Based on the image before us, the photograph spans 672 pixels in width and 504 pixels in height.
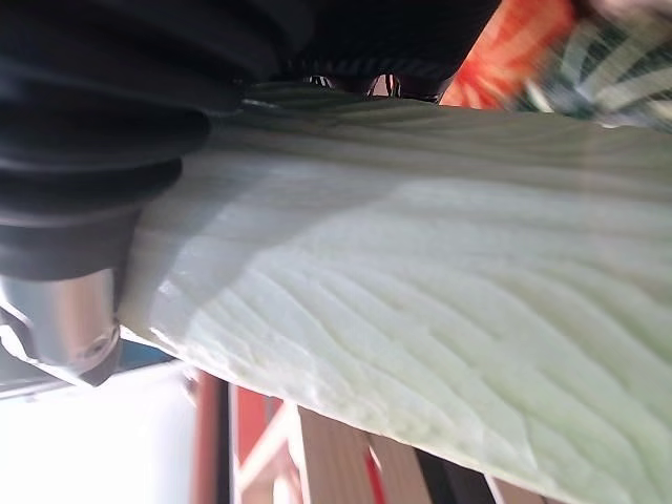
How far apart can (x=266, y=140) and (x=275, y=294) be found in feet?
0.126

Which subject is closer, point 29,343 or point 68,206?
point 68,206

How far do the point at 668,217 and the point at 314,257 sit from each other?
0.074 metres

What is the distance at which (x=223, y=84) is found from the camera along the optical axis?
0.061m

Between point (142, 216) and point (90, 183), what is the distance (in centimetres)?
2.4

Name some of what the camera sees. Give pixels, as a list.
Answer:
- dark ribbed cover (96,104)

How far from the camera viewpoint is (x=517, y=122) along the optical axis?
0.269 feet

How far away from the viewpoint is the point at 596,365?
0.234 feet

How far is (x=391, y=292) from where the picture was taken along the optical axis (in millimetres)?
79

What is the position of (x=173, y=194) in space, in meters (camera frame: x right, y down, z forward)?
(-0.037, -0.018, 0.084)

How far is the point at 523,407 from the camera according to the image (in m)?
0.075

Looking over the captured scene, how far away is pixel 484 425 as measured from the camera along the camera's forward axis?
0.078 metres

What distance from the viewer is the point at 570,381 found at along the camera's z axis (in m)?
0.073

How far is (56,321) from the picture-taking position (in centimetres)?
8.0

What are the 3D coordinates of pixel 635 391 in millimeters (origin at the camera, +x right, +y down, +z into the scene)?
(67, 26, 70)

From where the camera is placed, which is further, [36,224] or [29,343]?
[29,343]

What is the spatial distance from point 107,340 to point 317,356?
6.0cm
